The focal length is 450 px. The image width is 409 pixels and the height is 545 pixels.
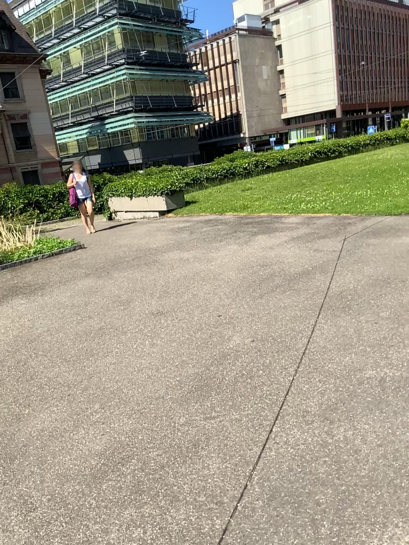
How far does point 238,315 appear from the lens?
3844 millimetres

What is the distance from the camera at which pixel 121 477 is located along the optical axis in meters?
2.11

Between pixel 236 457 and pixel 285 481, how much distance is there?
0.89 feet

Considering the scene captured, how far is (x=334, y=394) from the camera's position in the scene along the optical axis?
2488mm

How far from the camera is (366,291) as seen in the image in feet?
12.8

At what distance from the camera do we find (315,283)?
4.31 meters

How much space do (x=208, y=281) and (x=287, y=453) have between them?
2873 mm

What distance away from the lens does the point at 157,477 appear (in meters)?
2.07

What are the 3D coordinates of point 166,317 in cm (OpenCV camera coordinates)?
(-33, 45, 405)

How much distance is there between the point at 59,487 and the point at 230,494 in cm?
82

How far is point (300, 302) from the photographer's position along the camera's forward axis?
390cm

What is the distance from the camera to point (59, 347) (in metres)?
3.75

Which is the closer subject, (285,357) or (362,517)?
(362,517)

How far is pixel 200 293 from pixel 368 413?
243cm

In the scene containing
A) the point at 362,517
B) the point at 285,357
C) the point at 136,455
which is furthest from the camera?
the point at 285,357

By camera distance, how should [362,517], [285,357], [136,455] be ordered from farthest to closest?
1. [285,357]
2. [136,455]
3. [362,517]

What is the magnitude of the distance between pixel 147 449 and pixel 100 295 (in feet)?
9.27

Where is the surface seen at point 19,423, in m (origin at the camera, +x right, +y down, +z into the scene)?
(-1.11, 0.94, 2.72)

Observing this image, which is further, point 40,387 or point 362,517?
point 40,387

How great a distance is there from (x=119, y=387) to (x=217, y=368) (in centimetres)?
65

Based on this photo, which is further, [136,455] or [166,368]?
[166,368]

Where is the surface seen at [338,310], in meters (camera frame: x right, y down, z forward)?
(1.07, 0.35, 3.59)

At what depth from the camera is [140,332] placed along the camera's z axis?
3.81 metres
